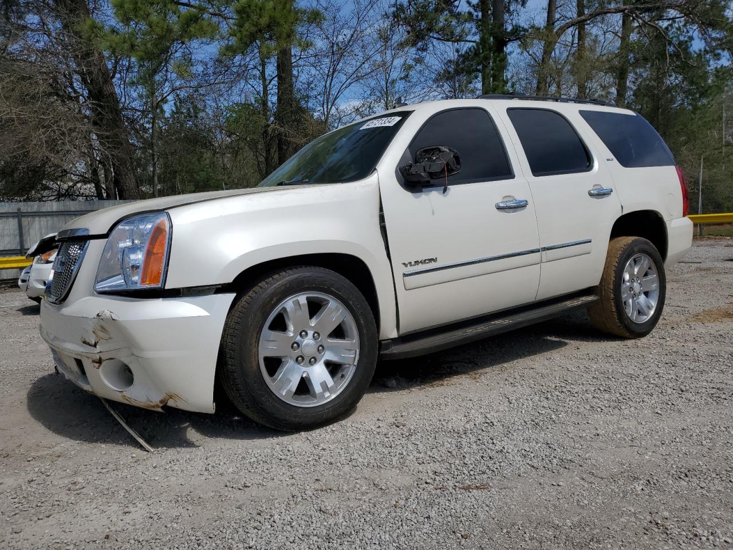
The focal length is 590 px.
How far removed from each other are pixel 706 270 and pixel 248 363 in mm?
8161

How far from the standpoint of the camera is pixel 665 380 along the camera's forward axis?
12.3 feet

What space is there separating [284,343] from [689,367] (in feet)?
9.20

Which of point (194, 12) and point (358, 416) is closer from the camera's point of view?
point (358, 416)

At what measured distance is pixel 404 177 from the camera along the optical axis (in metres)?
3.47

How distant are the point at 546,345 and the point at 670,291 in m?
3.14

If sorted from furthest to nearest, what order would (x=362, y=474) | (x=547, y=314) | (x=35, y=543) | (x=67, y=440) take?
(x=547, y=314), (x=67, y=440), (x=362, y=474), (x=35, y=543)

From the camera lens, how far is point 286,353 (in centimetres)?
304

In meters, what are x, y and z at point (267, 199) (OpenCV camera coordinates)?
(-0.52, -0.39, 3.07)

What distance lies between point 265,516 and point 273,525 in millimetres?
80

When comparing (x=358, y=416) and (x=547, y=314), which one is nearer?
(x=358, y=416)

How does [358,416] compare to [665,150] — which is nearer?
[358,416]

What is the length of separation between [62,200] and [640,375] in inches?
688

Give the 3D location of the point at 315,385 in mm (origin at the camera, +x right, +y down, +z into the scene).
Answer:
(-267, 581, 3109)

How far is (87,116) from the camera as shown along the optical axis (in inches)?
610

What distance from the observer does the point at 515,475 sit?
2572 millimetres

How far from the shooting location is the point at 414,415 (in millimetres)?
3318

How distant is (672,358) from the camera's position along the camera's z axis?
4.24 meters

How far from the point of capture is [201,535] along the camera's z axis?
220 centimetres

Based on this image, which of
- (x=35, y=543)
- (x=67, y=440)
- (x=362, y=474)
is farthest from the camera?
(x=67, y=440)

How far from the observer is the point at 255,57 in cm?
1393

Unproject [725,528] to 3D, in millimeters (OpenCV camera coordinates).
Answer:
(1278, 901, 2098)

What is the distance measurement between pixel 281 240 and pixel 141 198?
15909 mm
